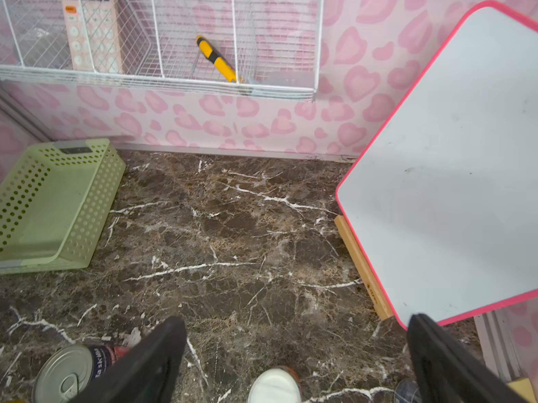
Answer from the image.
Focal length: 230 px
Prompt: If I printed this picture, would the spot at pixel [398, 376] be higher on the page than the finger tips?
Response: No.

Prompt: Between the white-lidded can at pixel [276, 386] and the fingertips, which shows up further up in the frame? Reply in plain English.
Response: In the frame, the fingertips appear further up.

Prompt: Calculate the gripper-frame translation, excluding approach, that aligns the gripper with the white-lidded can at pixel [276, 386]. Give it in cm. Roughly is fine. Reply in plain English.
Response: The offset is 2 centimetres left and 24 centimetres down.

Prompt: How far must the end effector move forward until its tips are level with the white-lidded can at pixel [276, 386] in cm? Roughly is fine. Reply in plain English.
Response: 10 centimetres or so.

